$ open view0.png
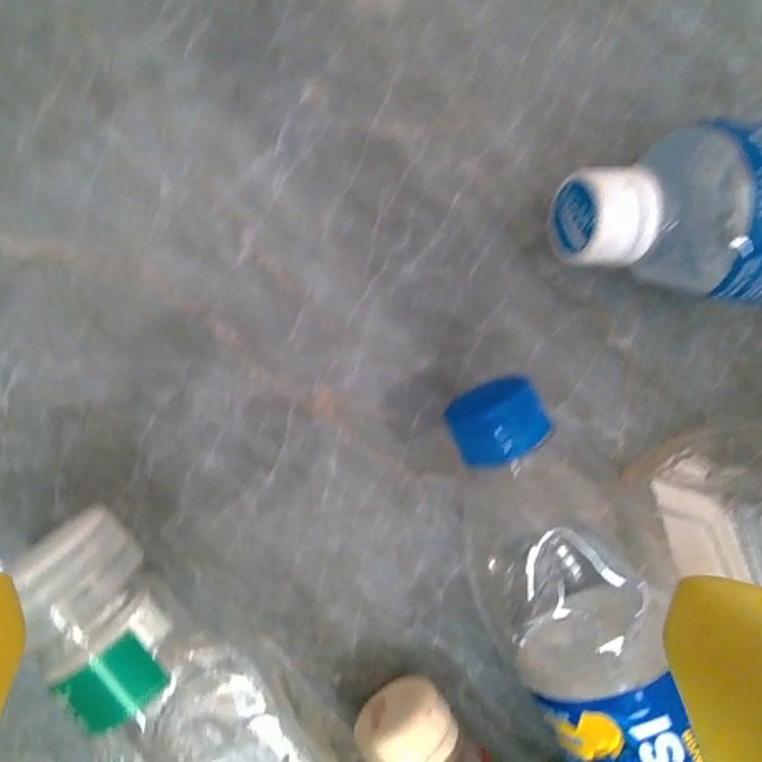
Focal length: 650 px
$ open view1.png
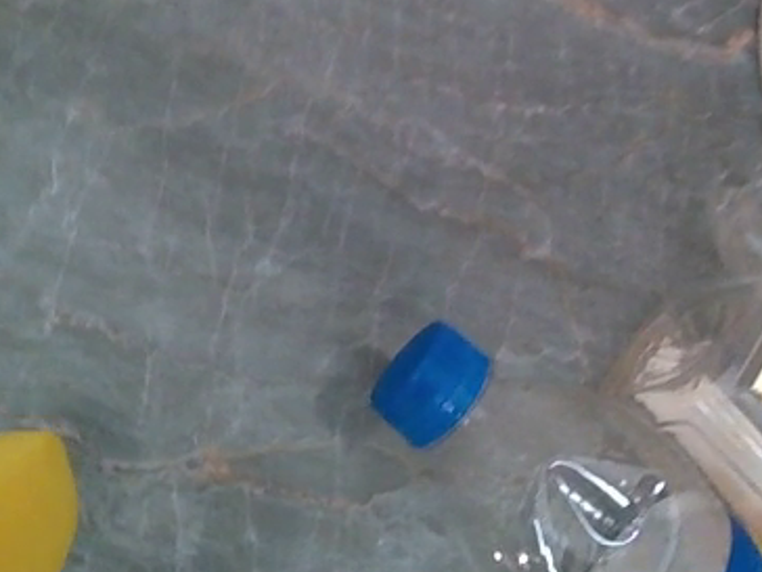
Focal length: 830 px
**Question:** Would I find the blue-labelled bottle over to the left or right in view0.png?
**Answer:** right

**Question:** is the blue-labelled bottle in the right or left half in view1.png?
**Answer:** right

